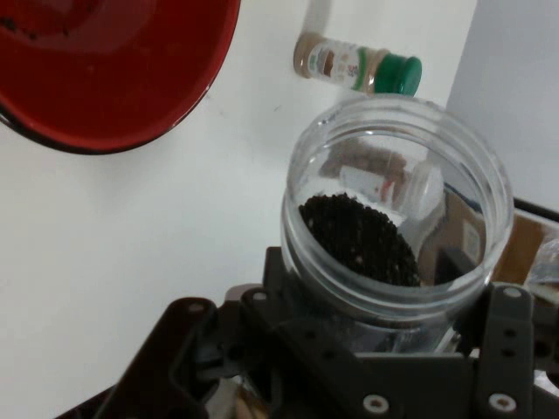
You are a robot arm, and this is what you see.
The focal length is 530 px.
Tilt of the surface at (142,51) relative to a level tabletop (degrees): 71
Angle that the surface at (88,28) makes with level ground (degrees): 17
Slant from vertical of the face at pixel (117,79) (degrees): 21
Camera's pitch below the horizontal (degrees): 29
